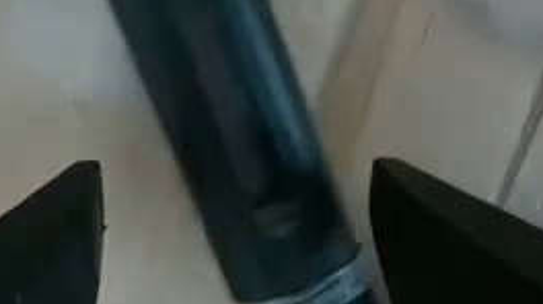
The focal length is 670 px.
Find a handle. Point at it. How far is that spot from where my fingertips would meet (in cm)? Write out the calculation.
Where the fingertips would meet: pixel (253, 199), depth ~ 10.9 cm
Handle: pixel (192, 107), depth ~ 12.5 cm
Ahead = object depth - fingertip depth = 12.5 - 10.9 = 1.6 cm
Right of the fingertips ~ -1.0 cm
Down from the fingertips ~ -1.4 cm
Total distance = sqrt(ahead**2 + right**2 + down**2) = sqrt(1.6**2 + (-1.0)**2 + (-1.4)**2) = 2.3 cm
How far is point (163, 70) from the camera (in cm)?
12.6
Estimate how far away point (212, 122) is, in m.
0.125
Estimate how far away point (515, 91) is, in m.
0.136
